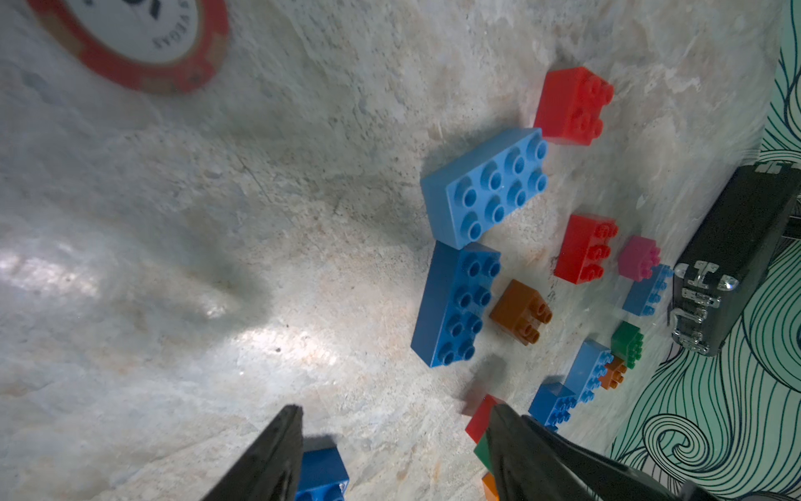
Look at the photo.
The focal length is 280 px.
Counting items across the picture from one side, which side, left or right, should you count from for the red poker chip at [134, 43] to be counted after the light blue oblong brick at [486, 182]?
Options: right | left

right

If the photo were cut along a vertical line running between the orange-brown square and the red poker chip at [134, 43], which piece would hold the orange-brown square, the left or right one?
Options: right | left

right

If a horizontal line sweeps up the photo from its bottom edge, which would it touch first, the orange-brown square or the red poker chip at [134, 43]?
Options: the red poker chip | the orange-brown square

the orange-brown square

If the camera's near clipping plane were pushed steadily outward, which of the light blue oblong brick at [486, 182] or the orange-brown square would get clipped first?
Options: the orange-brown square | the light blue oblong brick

the light blue oblong brick

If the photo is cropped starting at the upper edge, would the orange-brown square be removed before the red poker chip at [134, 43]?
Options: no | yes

no

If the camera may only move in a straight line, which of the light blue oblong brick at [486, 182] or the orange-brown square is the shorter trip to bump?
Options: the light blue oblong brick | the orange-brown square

the light blue oblong brick

